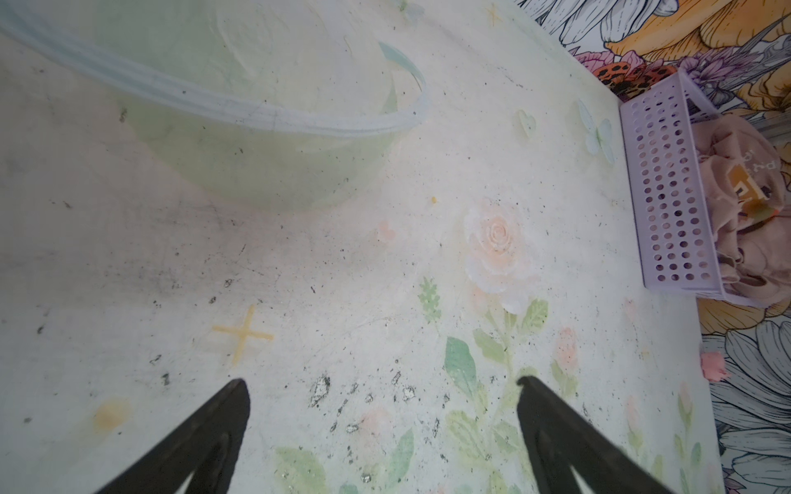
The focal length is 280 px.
how far left or right do the fingers have to go to be in line with the pale green translucent bowl at (256, 163)
[A] 8.3 centimetres to the right
[B] 8.3 centimetres to the left
B
Going 6 centimetres along the direction the fingers point: short of the pale green translucent bowl at (256, 163) still?
[A] No
[B] Yes
B
Is moving up or moving down in the wrist cam view what aims the gripper at the pale green translucent bowl at (256, 163)?
[A] down
[B] up
B
